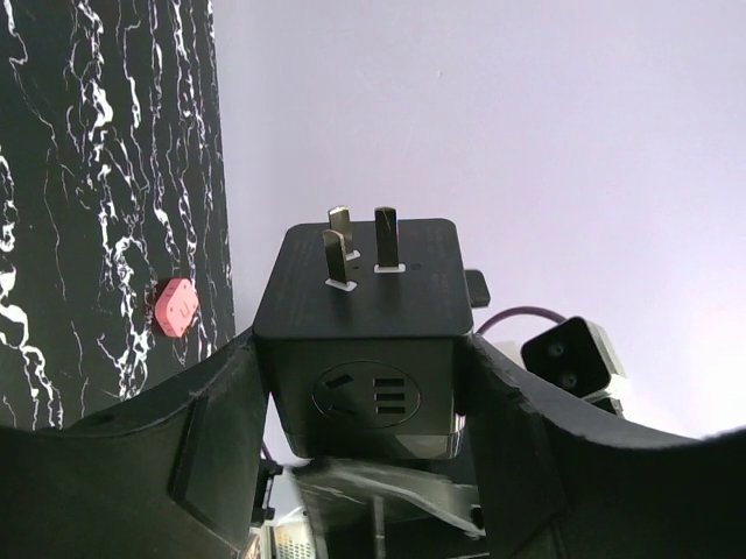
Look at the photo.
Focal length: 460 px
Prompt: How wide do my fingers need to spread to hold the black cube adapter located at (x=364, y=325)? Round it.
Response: Best guess: 6 cm.

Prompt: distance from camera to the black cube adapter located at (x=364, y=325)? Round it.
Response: About 12 cm from the camera.

